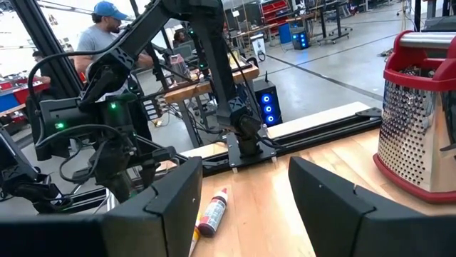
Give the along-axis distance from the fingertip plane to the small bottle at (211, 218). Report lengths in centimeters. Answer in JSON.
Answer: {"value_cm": 26}
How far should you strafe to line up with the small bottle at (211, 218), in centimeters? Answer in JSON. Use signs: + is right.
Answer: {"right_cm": -4}
